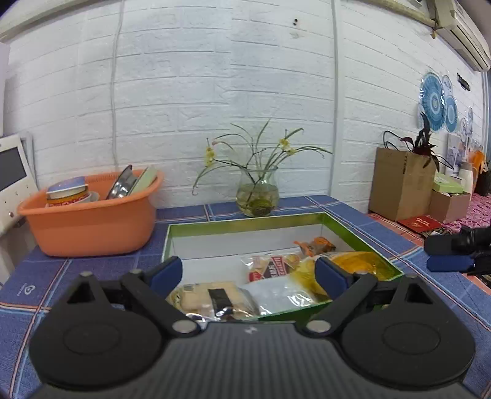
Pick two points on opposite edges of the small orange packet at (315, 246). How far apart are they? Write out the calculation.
Real span ≈ 5.1 cm
Endpoints: (300, 249), (332, 243)
Span in pixels = √((332 - 300)² + (249 - 243)²) = 33 px
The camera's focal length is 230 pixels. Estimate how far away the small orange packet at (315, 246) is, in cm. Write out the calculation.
Depth = focal length · real span / span in pixels = 230 · 5.1 / 33 = 35.5 cm
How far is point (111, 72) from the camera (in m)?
0.429
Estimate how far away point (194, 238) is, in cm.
35.1
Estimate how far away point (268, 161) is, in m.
0.546
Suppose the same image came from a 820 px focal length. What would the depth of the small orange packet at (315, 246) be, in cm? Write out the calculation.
Depth = focal length · real span / span in pixels = 820 · 5.1 / 33 = 126.7 cm
